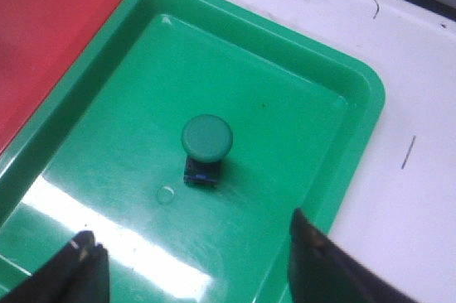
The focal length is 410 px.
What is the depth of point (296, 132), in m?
0.380
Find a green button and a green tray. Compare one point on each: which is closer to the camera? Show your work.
Green button: pixel (206, 135), depth ≈ 29.5 cm
Green tray: pixel (95, 163), depth ≈ 36.3 cm
Depths: 29.5 < 36.3
Answer: green button
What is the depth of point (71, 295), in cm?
8.7
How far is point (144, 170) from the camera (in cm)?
36.2
